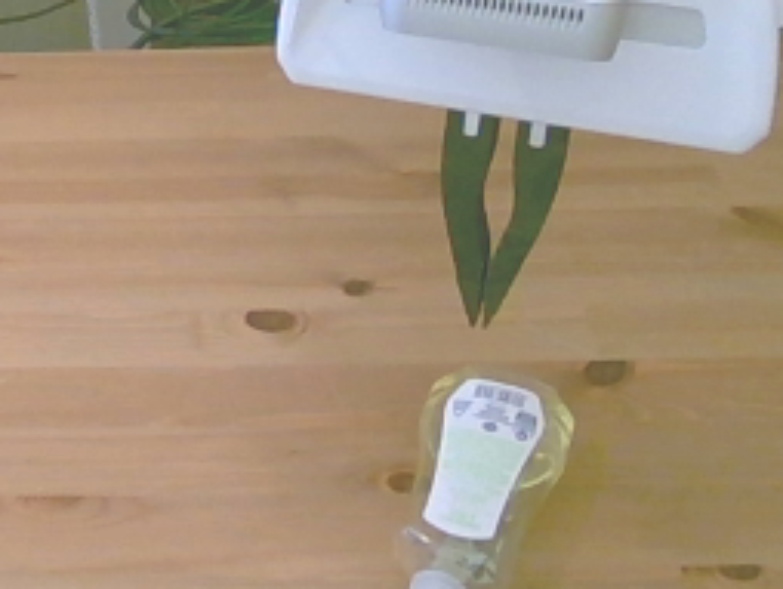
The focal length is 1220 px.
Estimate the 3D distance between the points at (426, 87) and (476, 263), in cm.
8.1
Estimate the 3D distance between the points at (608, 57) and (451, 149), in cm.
7.6
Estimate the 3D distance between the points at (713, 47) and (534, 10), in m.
0.067
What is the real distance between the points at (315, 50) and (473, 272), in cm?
11.7
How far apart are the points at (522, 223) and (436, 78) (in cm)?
7.2
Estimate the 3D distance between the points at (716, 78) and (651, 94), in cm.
2.4
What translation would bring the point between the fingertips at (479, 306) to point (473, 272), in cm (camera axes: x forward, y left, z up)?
-1.5, 0.6, 1.7
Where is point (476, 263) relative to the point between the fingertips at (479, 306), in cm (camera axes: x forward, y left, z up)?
-1.7, 0.5, 2.1
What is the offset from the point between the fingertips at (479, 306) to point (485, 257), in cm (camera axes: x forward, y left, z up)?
-1.9, 0.2, 2.4
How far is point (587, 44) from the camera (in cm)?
47.3
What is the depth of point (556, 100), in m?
0.483
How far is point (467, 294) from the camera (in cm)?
52.8
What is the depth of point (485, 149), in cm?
50.7
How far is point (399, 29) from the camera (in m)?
0.500
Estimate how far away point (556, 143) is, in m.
0.495
